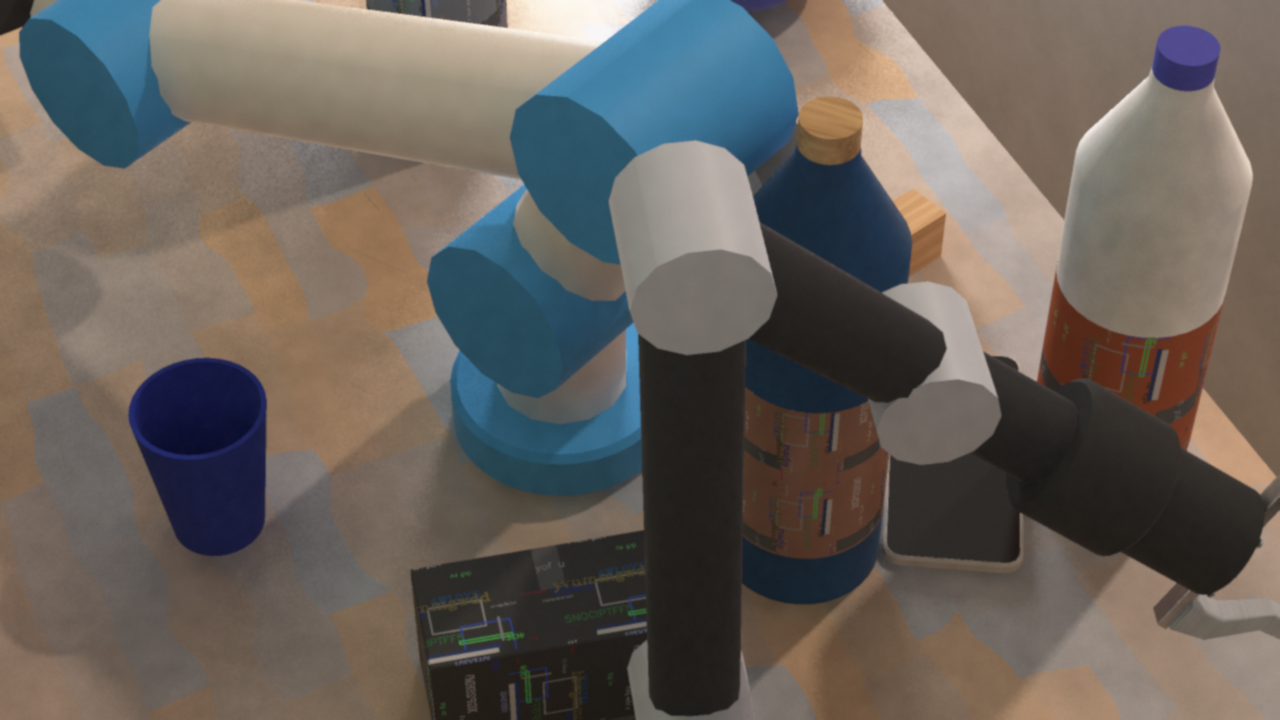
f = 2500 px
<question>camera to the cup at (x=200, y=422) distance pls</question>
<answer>Depth: 4.5 ft.</answer>
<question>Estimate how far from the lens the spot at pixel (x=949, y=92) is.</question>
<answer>I'd say 5.4 ft.</answer>
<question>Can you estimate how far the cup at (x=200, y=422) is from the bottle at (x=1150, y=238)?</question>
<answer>It's about 1.7 ft.</answer>
